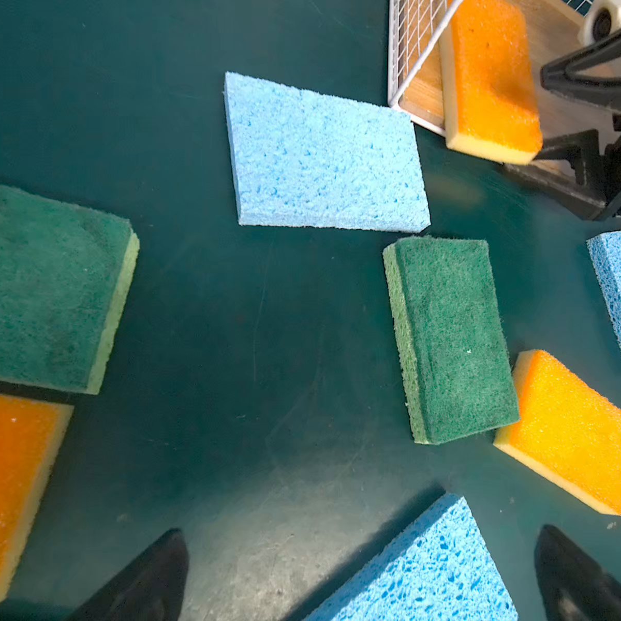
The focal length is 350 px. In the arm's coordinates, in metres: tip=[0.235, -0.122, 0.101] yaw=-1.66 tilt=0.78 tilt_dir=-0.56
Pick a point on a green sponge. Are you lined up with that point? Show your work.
Green sponge: at (3, 270)
Going straight down, the gripper lands at: (290, 472)
Error right in the image ≈ -0.115 m
Error up in the image ≈ 0.078 m
Image right, in the arm's axes = (cos(yaw), sin(yaw)) = (cos(-1.66), sin(-1.66)) = (-0.089, -0.996)
Image up, in the arm's axes = (-sin(yaw), cos(yaw)) = (0.996, -0.089)
Move = error right × image right + error up × image up = -0.115 × (-0.089, -0.996) + 0.078 × (0.996, -0.089) = (0.088, 0.108) m
New position = tip + move = (0.235, -0.122) + (0.088, 0.108) = (0.323, -0.014) m
Length of the move = √(0.088² + 0.108²) = 0.139 m
Lined up (within 0.02 m)? 0.139 ≥ 0.02, so no
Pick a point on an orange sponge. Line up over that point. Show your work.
Orange sponge: at (572, 436)
Going straight down, the gripper lands at: (290, 472)
Error right in the image ≈ 0.187 m
Error up in the image ≈ 0.011 m
Image right, in the arm's axes = (cos(yaw), sin(yaw)) = (cos(-1.66), sin(-1.66)) = (-0.089, -0.996)
Image up, in the arm's axes = (-sin(yaw), cos(yaw)) = (0.996, -0.089)
Move = error right × image right + error up × image up = 0.187 × (-0.089, -0.996) + 0.011 × (0.996, -0.089) = (-0.006, -0.187) m
New position = tip + move = (0.235, -0.122) + (-0.006, -0.187) = (0.229, -0.309) m
Length of the move = √((-0.006)² + (-0.187)²) = 0.187 m
Lined up before the move (within 0.02 m)? 0.187 ≥ 0.02, so no
